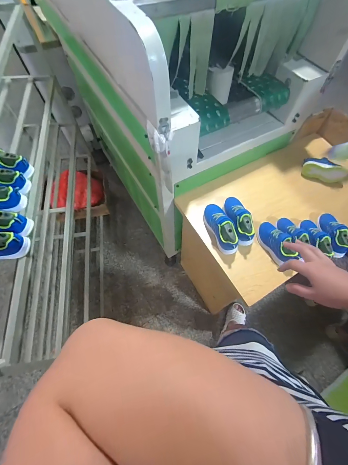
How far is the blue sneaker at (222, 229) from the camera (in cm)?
73.4
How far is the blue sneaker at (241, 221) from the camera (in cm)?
75.0
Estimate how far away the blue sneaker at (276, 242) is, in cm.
72.3
